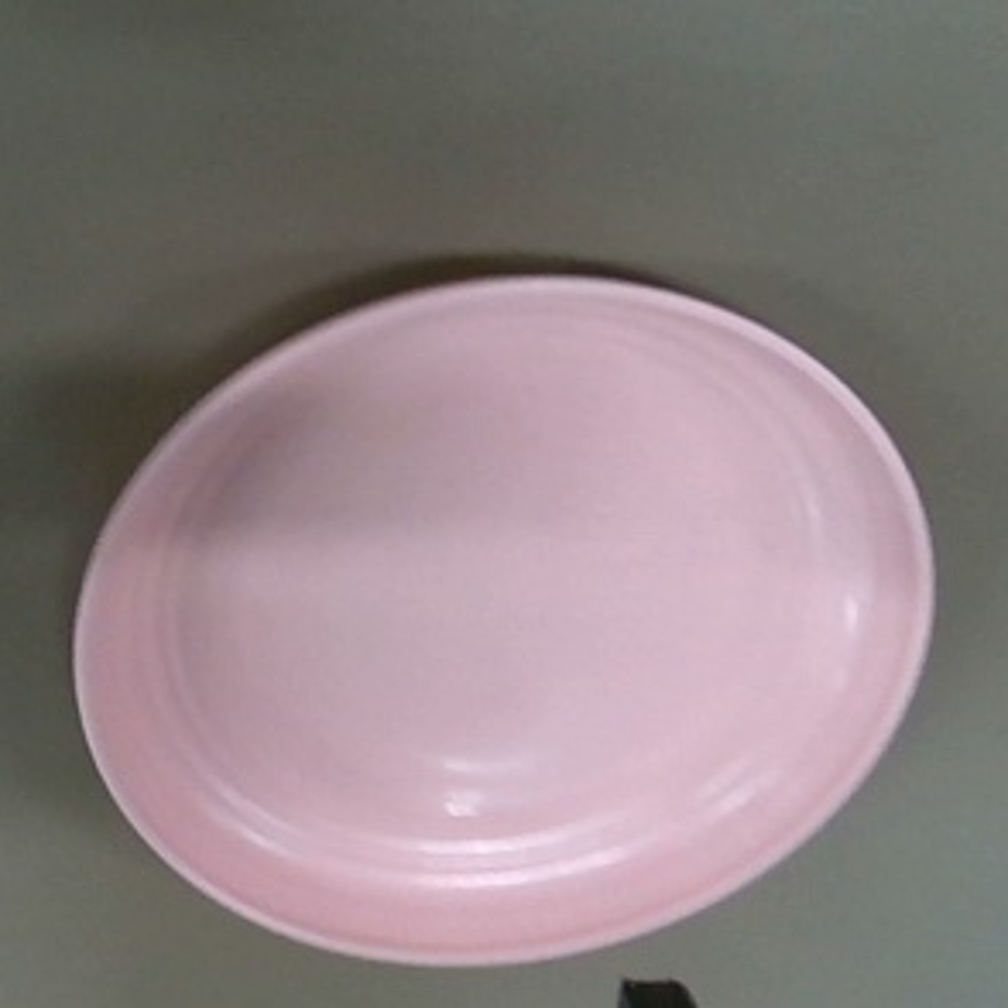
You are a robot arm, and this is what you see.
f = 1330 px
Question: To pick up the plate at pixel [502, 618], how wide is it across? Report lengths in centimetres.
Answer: 19.8

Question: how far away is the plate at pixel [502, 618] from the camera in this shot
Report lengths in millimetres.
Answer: 325

